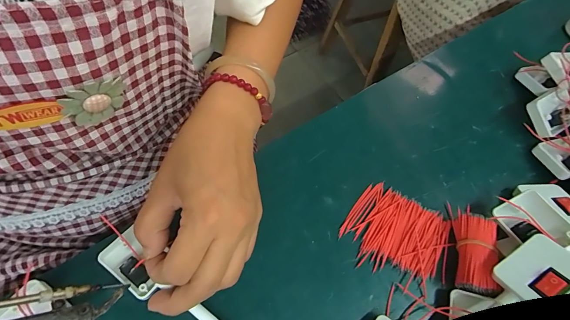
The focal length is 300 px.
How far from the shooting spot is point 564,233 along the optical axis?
0.725 ft

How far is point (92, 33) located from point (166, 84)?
0.081 m

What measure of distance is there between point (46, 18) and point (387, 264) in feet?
0.861

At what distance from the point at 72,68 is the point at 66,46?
0.012 m

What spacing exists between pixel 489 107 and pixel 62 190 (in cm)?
42.0

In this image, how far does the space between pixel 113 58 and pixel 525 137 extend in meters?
0.356

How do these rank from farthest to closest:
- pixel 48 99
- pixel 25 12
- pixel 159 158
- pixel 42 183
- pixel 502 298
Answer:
pixel 159 158
pixel 42 183
pixel 502 298
pixel 48 99
pixel 25 12

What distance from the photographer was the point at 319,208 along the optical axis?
255mm

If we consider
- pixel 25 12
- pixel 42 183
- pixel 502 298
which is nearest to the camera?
pixel 25 12

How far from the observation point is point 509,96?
319 millimetres

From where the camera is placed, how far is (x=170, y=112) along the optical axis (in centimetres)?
26.2

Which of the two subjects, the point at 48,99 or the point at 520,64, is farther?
the point at 520,64

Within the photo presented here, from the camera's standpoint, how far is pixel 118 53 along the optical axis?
165 millimetres

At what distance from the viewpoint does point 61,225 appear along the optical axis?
28.4 cm

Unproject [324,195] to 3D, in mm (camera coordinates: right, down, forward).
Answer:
(35, 31, 260)

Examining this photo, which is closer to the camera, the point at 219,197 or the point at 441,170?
the point at 219,197

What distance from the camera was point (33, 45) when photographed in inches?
5.40

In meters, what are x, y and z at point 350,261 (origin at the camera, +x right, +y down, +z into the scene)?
(0.053, 0.082, 0.241)

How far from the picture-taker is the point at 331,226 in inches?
9.87

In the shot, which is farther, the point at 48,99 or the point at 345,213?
the point at 345,213

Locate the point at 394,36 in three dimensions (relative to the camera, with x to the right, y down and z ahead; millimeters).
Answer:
(306, -344, 829)

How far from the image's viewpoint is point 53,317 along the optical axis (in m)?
0.157

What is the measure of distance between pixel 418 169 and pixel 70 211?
0.328 metres
